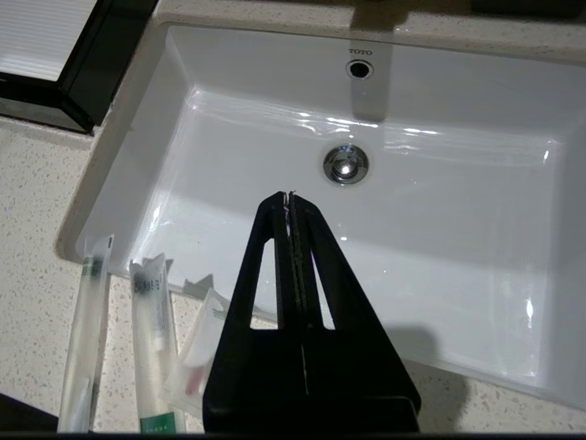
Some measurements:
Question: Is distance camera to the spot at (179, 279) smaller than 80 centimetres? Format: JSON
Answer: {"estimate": true}

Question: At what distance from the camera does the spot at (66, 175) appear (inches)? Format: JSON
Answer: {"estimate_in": 15.6}

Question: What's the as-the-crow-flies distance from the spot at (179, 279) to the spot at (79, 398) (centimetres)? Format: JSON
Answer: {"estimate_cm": 19.2}

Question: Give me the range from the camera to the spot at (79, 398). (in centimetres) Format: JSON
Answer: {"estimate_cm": 31.4}

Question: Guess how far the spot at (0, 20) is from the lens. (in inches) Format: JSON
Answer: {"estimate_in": 15.1}

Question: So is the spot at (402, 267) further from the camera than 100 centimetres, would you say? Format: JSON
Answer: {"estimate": false}

